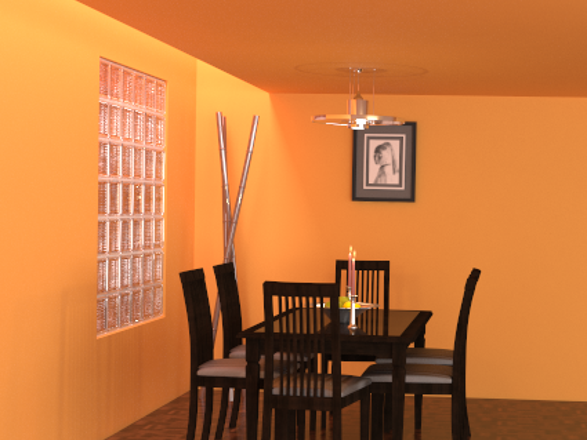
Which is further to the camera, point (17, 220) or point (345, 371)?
point (345, 371)

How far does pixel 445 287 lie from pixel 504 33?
8.99 feet

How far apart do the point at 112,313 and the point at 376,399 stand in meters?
1.35

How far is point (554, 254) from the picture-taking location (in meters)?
6.79

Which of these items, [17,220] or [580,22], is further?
[17,220]

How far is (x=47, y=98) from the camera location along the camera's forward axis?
490 centimetres

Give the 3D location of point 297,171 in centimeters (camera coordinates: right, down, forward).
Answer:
(3, -28, 704)

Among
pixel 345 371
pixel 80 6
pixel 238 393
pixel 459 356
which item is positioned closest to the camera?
pixel 459 356

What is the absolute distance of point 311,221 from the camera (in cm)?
703

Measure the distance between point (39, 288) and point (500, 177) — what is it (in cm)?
297

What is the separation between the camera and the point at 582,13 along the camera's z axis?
3.86 m

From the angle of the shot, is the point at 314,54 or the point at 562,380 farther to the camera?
the point at 562,380

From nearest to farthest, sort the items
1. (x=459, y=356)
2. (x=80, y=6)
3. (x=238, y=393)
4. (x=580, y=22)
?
1. (x=580, y=22)
2. (x=459, y=356)
3. (x=80, y=6)
4. (x=238, y=393)

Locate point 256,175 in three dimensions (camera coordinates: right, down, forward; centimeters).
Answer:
(-21, -25, 708)

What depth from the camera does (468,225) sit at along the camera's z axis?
687cm

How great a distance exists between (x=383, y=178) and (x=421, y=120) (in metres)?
0.39

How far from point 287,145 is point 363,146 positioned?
44 cm

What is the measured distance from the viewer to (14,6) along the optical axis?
4.57 m

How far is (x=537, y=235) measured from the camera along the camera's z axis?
6.81 m

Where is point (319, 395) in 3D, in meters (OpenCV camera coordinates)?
(0.10, 0.65, 4.52)

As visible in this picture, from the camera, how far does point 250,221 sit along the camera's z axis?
7.09 meters

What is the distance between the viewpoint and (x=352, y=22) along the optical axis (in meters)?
4.24

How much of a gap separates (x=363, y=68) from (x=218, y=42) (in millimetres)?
976
